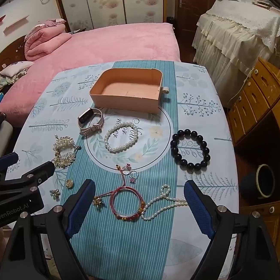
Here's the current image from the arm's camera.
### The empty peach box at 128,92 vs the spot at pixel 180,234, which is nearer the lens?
I'd say the spot at pixel 180,234.

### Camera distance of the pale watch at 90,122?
The depth is 319 millimeters.

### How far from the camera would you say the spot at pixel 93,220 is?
Around 206 millimeters.

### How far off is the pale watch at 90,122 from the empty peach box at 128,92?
Roughly 132 millimeters.

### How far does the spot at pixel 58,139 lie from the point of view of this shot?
Close to 301 millimeters.

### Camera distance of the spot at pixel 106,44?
Maybe 906 millimeters.

